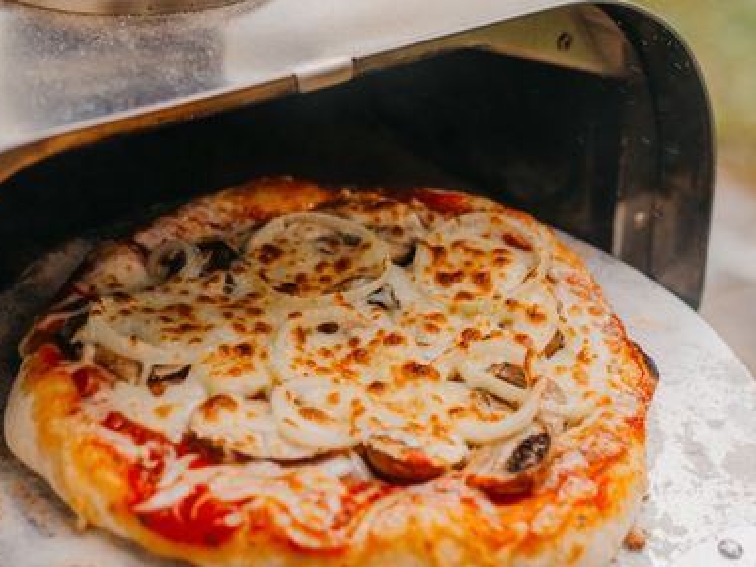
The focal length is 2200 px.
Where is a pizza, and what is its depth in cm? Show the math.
Pixel: (342, 398)
Edges: (22, 362), (644, 427)
Apparent size = √((644 − 22)² + (427 − 362)²) = 625 px
Real size ≈ 24.0 cm
Depth = focal length × real size ÷ apparent size = 2200 × 24.0 ÷ 625 = 84.5 cm
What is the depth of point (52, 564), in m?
0.775
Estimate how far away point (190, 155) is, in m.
1.043
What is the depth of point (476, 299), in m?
0.902
